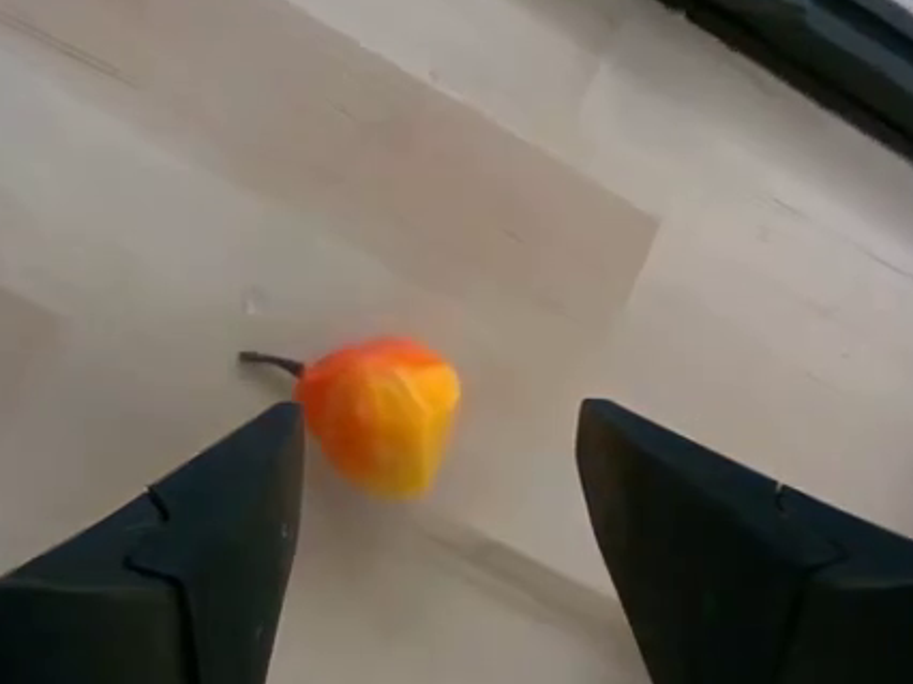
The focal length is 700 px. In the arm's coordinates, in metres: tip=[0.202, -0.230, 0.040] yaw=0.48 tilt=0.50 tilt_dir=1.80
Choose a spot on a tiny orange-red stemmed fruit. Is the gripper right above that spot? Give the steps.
Tiny orange-red stemmed fruit: pixel (378, 391)
Spot straight below the gripper: (427, 432)
Gap right in the picture ~ -0.010 m
Gap up in the picture ~ 0.007 m
Picture right, in the arm's axes = (cos(yaw), sin(yaw)) = (cos(0.48), sin(0.48)) = (0.887, 0.462)
Picture up, in the arm's axes = (-sin(yaw), cos(yaw)) = (-0.462, 0.887)
Move = gap right * picture right + gap up * picture up = -0.010 * (0.887, 0.462) + 0.007 * (-0.462, 0.887) = (-0.012, 0.002) m
Target = tip + move = (0.202, -0.230) + (-0.012, 0.002) = (0.190, -0.228) m
Length of the move = sqrt((-0.012)**2 + 0.002**2) = 0.012 m
Lined up (within 0.02 m)? 0.012 < 0.02, so yes
